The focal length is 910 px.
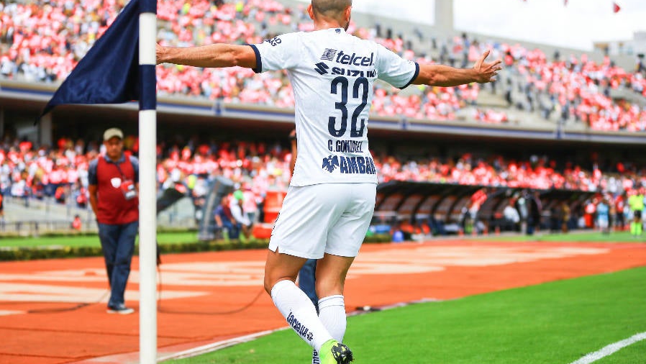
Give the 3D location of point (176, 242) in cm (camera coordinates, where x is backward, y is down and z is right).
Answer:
(-2595, 175, -420)

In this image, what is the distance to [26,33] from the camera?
36980 mm

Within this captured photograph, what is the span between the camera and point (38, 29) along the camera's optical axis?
122 feet

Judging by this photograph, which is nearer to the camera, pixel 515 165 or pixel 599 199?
pixel 599 199

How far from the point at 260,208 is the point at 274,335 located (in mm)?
27996

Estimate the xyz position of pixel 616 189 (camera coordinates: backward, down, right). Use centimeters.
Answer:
(-5534, 46, 1781)

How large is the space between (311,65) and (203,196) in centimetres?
3049

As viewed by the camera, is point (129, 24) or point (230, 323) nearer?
point (129, 24)

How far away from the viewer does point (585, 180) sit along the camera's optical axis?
56.8m

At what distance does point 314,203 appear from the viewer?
462cm

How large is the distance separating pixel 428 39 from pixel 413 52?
387cm

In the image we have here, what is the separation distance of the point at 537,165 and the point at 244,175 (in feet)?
86.6

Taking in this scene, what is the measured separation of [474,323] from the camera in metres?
8.91

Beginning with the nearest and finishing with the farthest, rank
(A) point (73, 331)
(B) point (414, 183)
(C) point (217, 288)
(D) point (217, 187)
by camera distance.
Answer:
(A) point (73, 331)
(C) point (217, 288)
(D) point (217, 187)
(B) point (414, 183)

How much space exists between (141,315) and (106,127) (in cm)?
4370

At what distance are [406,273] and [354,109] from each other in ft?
41.1

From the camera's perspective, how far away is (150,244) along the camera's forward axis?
155 inches

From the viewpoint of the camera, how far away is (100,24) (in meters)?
40.0

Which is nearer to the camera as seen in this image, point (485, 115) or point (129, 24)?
point (129, 24)

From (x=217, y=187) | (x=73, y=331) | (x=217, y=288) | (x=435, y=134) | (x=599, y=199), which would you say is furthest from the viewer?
(x=435, y=134)

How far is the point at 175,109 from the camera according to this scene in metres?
42.1

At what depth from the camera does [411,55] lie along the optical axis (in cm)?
5637

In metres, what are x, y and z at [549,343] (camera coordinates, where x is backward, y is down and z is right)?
(-7.29, 1.29, 1.82)
